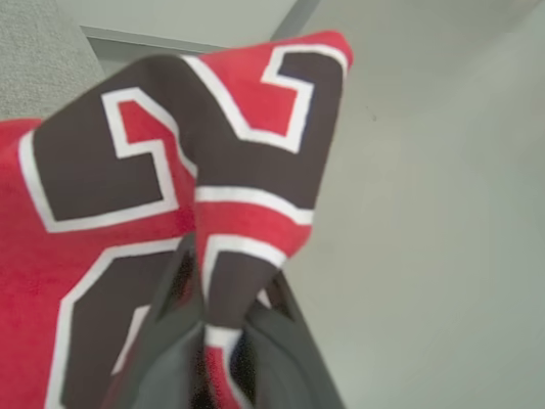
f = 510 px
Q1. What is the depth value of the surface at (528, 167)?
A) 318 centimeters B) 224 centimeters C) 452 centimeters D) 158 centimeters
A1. D)

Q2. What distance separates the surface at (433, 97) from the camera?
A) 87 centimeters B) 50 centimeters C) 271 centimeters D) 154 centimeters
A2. D)

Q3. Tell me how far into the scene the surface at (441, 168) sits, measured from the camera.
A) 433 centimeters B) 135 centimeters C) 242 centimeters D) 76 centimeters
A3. B)

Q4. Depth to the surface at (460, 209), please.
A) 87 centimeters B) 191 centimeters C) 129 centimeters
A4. C)

